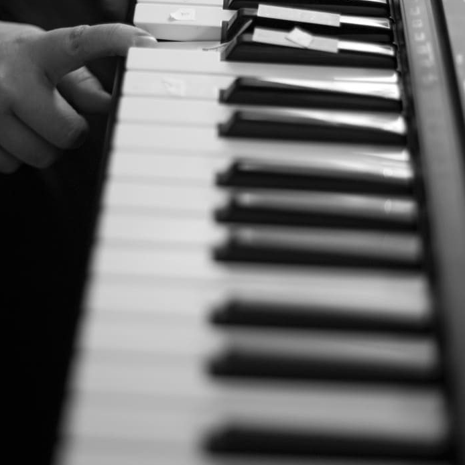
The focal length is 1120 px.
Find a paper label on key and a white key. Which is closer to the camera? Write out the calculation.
Paper label on key: at (299, 15), depth ≈ 52.5 cm
White key: at (270, 289), depth ≈ 43.4 cm
Compare the depths: 43.4 < 52.5
Answer: white key
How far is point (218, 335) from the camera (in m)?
0.42
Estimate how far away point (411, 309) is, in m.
0.43
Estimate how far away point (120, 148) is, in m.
0.47
